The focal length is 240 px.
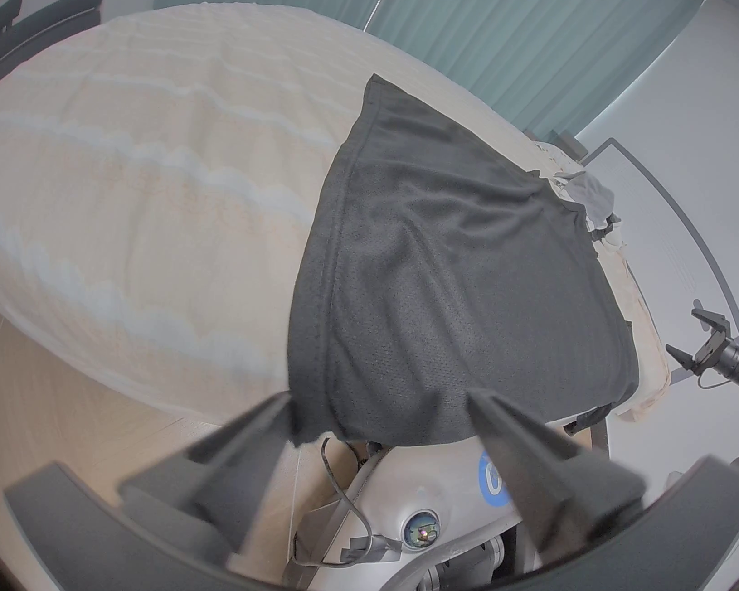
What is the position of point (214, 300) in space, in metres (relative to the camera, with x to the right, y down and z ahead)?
(-0.059, 0.003, 0.081)

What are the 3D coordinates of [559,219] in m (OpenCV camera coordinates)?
(0.365, -0.142, 0.358)

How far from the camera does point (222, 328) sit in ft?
0.265

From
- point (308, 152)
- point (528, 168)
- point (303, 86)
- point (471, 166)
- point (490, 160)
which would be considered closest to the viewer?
point (308, 152)

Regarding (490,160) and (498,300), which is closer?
(498,300)

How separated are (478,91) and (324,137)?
1.740 m

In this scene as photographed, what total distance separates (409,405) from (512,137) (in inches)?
38.44

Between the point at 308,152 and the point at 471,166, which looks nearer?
the point at 308,152

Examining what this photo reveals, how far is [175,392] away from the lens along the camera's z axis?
0.257ft

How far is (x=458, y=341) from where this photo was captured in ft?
0.391

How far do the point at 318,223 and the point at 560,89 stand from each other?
213.0 cm

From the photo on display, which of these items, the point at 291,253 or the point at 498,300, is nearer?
the point at 291,253

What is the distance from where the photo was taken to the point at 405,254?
0.123m

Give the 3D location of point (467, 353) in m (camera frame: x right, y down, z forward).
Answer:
(0.052, 0.032, 0.120)

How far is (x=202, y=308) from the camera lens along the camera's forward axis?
0.259 feet

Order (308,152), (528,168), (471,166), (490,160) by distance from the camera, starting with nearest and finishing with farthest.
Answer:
(308,152) → (471,166) → (490,160) → (528,168)

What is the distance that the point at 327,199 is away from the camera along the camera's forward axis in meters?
0.122

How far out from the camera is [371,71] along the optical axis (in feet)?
0.992

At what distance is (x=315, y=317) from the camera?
9.3 centimetres

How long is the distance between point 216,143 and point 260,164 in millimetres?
31

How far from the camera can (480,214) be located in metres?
0.182

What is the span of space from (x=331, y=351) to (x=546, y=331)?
0.580 feet

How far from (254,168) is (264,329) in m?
0.087
